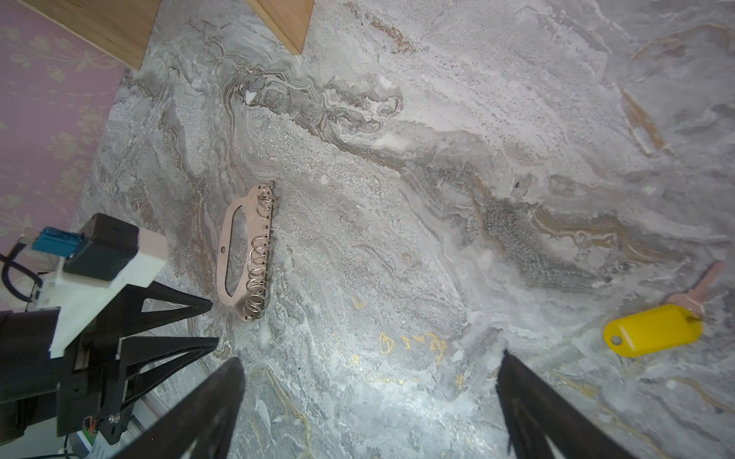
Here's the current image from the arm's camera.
Moving forward 8.9cm along where it's aimed, does the hand stay short of the key at (652,332)? Answer yes or no. -> no
To center the gripper on the key at (652,332), go left or right? -> right
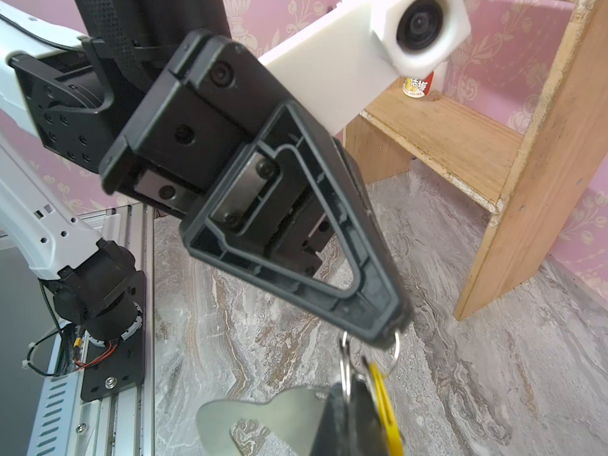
To center the gripper on the tiny yellow plastic key tag at (387,427), go left or right? -> right
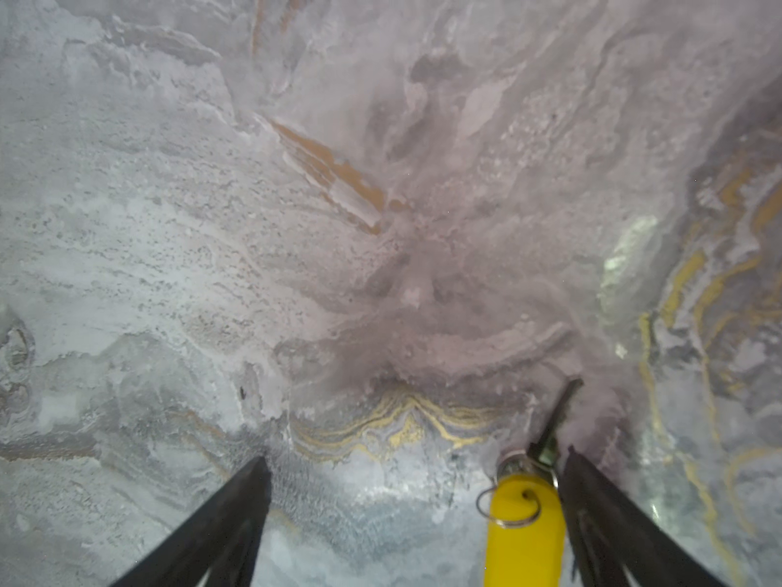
To center the gripper on the small yellow tag at (525,534), go left or right? -> right
